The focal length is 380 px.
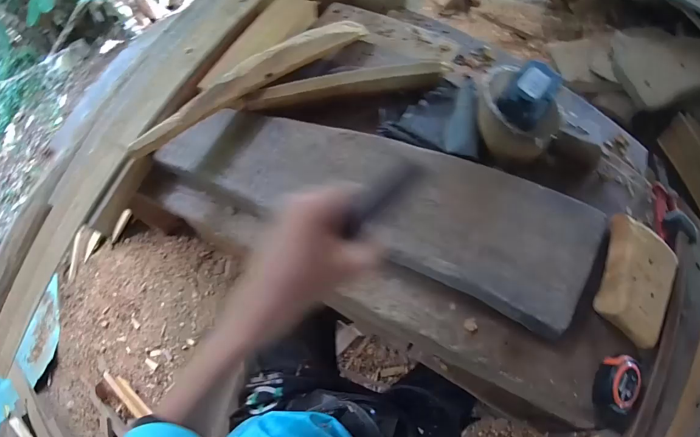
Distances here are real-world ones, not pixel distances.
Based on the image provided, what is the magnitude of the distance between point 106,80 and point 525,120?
60.5cm

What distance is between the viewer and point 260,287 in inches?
9.72

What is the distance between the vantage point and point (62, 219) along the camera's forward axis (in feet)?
1.20

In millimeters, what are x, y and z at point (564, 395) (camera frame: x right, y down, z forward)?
(260, 189, 348)

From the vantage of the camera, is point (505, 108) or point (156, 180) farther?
point (156, 180)

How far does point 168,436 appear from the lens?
0.23 m

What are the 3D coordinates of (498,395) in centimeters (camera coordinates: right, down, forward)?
(20.5, 22.2, 42.7)

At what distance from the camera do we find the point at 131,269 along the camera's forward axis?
4.078ft

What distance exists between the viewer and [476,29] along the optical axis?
176.7 centimetres

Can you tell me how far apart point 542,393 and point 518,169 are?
0.27 metres

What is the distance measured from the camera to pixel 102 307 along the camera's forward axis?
118.6 centimetres

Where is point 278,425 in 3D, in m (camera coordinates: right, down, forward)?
(-0.075, 0.236, 0.375)

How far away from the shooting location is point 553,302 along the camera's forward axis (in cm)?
35.6

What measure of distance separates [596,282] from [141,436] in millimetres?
498

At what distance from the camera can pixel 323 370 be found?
0.50 m

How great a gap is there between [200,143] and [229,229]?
11.4 centimetres

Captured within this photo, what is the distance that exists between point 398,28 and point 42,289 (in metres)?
0.71

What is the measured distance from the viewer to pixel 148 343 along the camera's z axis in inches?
43.46

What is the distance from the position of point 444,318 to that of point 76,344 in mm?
1435
